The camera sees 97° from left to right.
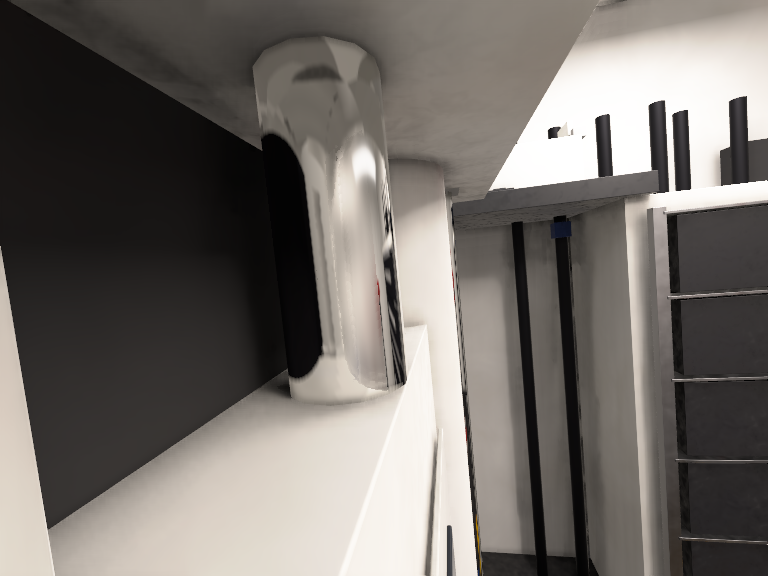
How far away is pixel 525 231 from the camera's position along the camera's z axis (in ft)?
5.904

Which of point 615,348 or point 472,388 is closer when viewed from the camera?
point 615,348

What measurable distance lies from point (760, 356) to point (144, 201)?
63.87 inches

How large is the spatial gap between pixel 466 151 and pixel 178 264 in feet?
1.379

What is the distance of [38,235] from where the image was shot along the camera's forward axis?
0.146 m

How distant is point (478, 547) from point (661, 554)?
944 mm

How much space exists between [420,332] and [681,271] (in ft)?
3.672

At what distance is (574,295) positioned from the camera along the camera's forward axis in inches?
67.79

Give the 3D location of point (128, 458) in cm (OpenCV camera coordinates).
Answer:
(-13.2, 8.8, 17.6)

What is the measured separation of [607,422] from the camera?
1461mm

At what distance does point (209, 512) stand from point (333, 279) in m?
0.142

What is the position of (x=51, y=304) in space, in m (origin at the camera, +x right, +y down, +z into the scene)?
(-0.144, 0.007, 0.148)

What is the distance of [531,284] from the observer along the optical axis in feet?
5.954

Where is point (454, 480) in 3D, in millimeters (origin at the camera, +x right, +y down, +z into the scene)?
(115, 314, 557)

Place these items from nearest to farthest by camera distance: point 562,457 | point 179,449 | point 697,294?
1. point 179,449
2. point 697,294
3. point 562,457

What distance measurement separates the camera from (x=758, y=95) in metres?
1.570

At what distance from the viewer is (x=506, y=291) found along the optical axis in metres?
1.841

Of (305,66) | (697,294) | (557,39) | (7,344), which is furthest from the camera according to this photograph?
(697,294)

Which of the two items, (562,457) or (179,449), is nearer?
(179,449)

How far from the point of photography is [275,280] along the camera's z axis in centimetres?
34.1

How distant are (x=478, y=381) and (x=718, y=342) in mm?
1034

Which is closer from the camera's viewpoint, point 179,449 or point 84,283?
point 84,283

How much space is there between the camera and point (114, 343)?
0.174 m
